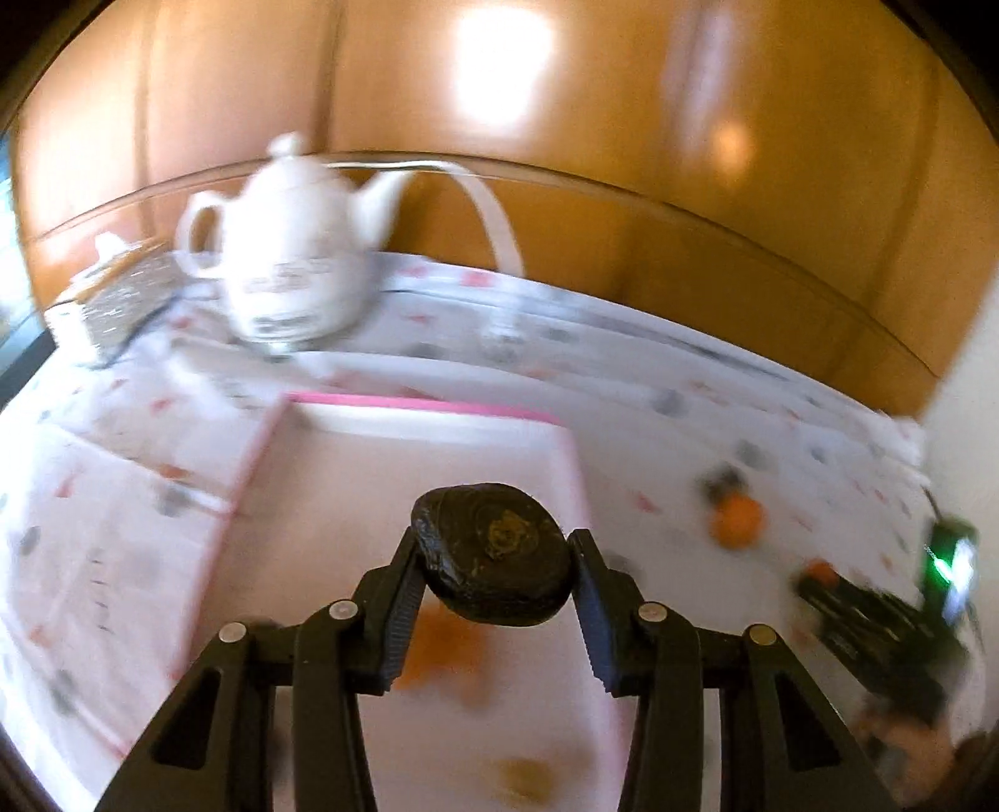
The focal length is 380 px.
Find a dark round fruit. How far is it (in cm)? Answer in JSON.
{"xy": [497, 559], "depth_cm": 9.6}
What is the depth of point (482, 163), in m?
0.34
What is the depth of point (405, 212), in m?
0.38
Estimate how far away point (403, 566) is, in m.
0.10
